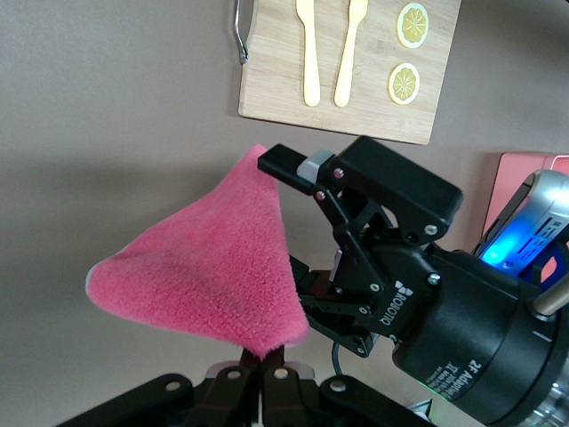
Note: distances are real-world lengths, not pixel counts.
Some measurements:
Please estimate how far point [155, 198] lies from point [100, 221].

Somewhere around 2.5 in.

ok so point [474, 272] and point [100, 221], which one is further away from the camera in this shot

It's point [100, 221].

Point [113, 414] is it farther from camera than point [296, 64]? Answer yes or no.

no

